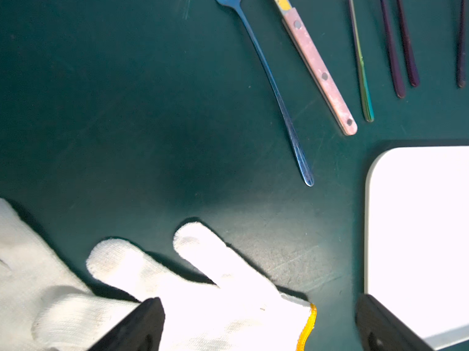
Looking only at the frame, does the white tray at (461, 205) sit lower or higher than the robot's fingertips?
higher
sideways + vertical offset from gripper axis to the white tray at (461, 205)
24.7 centimetres to the right and 5.4 centimetres down
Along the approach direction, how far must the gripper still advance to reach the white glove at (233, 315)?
5.0 centimetres
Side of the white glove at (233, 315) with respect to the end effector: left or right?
left
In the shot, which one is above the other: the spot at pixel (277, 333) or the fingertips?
the fingertips
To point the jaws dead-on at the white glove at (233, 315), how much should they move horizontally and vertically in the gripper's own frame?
2.3 centimetres to the left and 9.6 centimetres down
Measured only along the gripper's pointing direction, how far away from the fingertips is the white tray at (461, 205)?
14.9 centimetres
